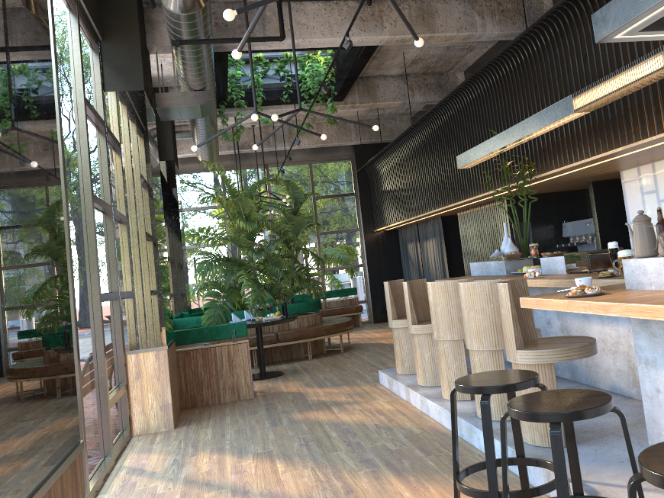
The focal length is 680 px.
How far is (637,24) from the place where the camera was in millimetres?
3068

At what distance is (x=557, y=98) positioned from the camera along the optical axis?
6.56 meters

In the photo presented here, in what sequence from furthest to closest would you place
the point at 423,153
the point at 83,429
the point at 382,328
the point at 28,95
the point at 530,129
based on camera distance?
the point at 382,328 → the point at 423,153 → the point at 530,129 → the point at 83,429 → the point at 28,95

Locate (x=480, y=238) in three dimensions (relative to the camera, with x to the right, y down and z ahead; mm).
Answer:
(2294, -164, 10350)

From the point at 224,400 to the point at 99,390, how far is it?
230 centimetres

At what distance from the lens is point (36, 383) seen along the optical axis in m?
2.22

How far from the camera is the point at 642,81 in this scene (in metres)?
4.29

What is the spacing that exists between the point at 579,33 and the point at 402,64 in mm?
4954

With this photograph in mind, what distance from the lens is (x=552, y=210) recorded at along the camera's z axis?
9333mm

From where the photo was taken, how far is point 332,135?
1450 cm

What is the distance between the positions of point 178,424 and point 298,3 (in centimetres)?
475

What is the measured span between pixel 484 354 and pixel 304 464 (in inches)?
57.5

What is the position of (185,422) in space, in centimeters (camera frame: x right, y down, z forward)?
(-143, 169, 690)

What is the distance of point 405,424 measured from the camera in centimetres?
559

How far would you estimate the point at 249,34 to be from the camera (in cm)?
381

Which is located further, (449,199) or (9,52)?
(449,199)

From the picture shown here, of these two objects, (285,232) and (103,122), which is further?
(285,232)

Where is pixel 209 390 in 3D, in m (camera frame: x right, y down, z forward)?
(-1.33, 1.55, 7.67)

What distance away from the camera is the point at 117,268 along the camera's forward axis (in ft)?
21.7

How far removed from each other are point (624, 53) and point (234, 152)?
9.68 m

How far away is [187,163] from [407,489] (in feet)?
38.7

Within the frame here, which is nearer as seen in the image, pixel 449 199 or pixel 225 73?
pixel 225 73

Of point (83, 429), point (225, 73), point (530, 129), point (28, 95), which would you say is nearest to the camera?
point (28, 95)
